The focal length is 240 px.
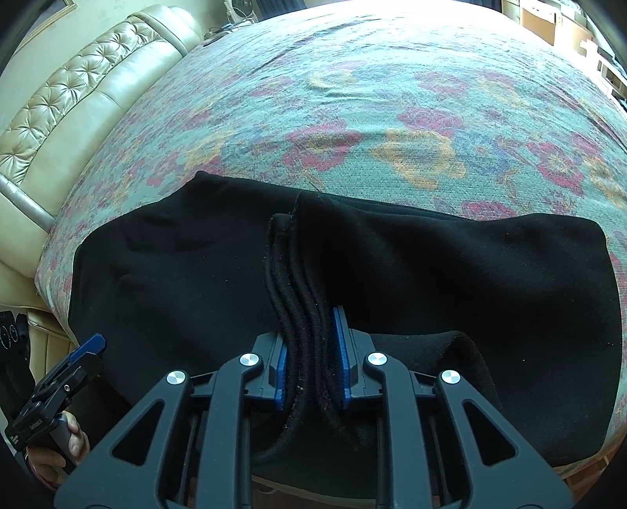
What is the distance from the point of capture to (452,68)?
24.2 centimetres

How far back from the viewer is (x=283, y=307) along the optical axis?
0.344ft

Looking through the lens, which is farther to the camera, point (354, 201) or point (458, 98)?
point (458, 98)

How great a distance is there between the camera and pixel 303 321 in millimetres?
101

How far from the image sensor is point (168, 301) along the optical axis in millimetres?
175

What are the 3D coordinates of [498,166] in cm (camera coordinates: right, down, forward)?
(16.8, -7.9, 16.2)

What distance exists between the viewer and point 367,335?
9.4 cm

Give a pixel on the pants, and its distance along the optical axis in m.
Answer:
(306, 298), 0.107 m

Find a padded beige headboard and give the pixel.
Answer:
(78, 101)

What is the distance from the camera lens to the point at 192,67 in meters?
0.705

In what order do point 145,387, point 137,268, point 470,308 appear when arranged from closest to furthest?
point 470,308 → point 145,387 → point 137,268

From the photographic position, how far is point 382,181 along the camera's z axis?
18.9cm

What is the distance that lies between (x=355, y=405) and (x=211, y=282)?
0.149 meters

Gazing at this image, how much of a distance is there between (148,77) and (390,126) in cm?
142.6

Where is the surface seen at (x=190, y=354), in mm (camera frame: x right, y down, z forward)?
(-93, 77, 155)

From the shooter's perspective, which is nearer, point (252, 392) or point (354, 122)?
point (252, 392)

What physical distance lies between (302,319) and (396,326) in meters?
0.059

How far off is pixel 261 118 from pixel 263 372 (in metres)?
0.310

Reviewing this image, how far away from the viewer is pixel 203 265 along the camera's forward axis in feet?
0.615
